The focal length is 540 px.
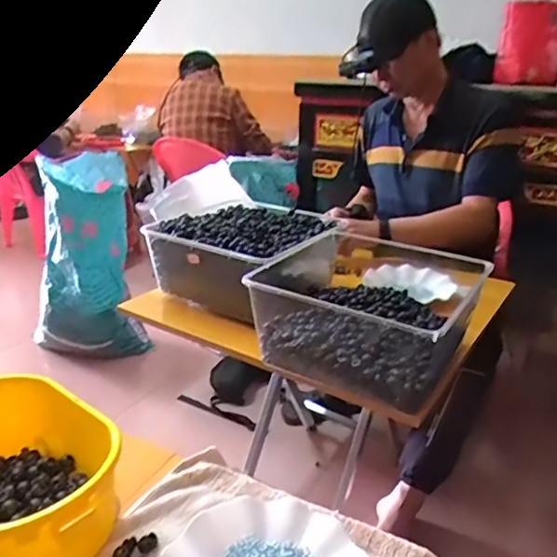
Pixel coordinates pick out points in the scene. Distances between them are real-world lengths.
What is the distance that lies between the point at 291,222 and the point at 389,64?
1.489ft

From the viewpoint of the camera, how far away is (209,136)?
2.090m

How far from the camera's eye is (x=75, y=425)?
587 millimetres

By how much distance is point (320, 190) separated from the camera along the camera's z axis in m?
2.011

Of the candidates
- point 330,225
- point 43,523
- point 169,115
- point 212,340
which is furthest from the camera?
point 169,115

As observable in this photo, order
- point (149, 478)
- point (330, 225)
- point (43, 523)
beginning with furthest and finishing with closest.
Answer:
1. point (330, 225)
2. point (149, 478)
3. point (43, 523)

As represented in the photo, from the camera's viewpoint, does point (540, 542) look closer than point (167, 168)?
Yes

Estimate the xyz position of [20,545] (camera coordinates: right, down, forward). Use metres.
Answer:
(-0.198, 0.204, 0.410)

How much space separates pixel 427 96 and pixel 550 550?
115.5 cm

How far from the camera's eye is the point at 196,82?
207.1 cm

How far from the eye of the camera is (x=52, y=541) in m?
0.422

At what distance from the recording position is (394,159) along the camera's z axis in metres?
1.422

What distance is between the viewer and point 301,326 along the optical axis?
82.8 cm

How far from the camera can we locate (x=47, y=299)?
1.725 metres

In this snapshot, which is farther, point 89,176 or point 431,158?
point 89,176

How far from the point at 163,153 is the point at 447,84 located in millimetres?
1182

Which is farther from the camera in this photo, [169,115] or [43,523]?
[169,115]

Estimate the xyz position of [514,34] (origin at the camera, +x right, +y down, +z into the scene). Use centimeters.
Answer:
(66.1, -68.2, 149.8)

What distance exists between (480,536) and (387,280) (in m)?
0.696

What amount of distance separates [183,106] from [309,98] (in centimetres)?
56.0

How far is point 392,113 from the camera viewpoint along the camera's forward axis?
1.344 m

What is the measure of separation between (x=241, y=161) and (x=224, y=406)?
0.847 meters

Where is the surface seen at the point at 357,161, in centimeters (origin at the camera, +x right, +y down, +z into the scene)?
(23.4, -34.7, 158.9)
